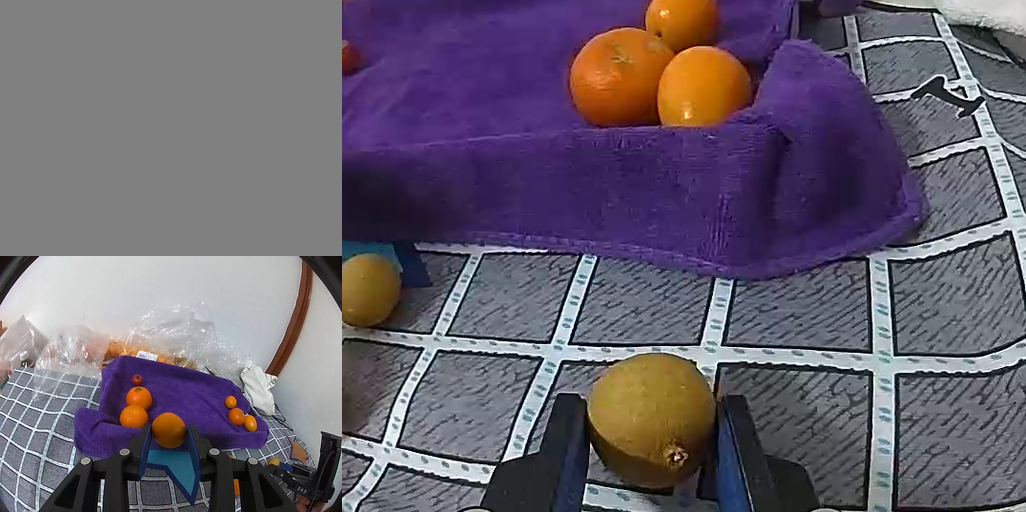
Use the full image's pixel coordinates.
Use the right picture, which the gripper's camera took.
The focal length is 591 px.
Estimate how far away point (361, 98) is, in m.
0.301
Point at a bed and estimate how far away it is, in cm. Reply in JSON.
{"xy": [1021, 330], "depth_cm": 12.3}
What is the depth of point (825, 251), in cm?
15.8
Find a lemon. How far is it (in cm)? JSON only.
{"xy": [654, 420], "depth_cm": 10.7}
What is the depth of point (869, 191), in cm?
15.7
